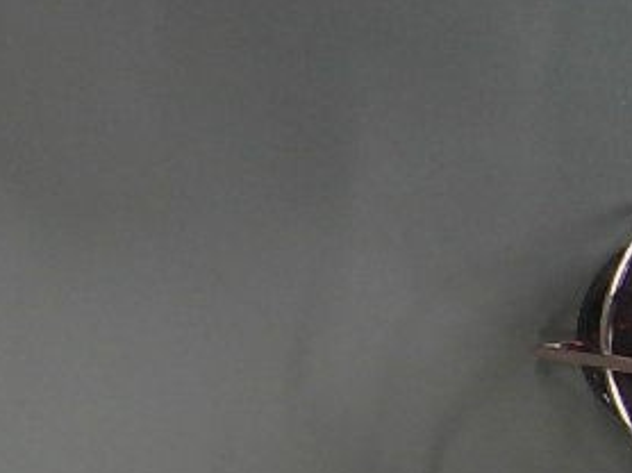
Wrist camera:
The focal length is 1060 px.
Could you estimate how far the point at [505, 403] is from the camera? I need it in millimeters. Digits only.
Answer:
345
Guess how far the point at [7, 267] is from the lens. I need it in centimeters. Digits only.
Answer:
32.3
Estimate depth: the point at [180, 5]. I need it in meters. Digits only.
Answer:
0.338
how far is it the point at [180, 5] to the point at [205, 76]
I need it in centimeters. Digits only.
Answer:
2.3
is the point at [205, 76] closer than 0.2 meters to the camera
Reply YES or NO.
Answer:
NO.
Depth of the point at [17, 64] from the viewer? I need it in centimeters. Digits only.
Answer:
32.8
